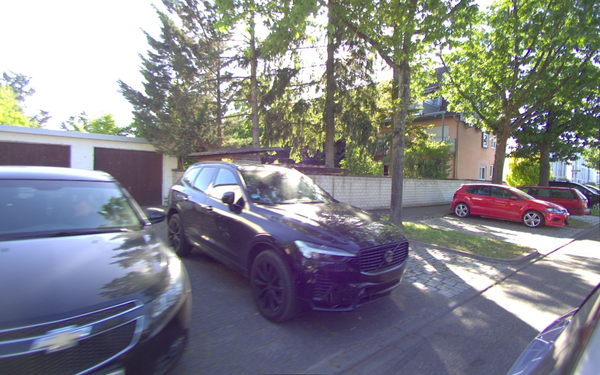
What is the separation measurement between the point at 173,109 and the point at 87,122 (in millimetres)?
8778

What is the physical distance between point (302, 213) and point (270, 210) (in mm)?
403

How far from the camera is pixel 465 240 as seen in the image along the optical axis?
7378 millimetres

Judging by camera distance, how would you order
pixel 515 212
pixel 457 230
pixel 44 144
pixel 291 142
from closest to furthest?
1. pixel 457 230
2. pixel 44 144
3. pixel 515 212
4. pixel 291 142

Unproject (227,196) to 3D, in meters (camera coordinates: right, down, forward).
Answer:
(-0.88, 0.15, 3.98)

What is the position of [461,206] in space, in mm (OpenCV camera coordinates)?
(7095, 910, 13280)

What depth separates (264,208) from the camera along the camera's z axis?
3.63 m

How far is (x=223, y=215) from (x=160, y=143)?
335 inches

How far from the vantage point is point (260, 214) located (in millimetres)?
3654

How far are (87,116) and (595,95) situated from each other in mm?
30373

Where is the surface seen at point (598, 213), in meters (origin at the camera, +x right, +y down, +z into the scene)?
(16.27, 1.56, 16.68)

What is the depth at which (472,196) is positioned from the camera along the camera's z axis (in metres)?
12.7

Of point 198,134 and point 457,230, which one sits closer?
point 457,230

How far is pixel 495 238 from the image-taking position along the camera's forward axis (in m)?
8.08

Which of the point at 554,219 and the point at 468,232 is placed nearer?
the point at 468,232

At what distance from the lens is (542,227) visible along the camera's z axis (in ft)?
35.2

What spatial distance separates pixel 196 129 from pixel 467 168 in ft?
76.2

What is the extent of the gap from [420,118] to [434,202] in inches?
504

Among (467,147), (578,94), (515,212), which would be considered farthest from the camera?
(467,147)

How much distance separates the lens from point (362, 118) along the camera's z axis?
12.7 m

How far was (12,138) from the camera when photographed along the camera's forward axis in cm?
970

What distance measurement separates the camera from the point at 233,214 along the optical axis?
3962mm
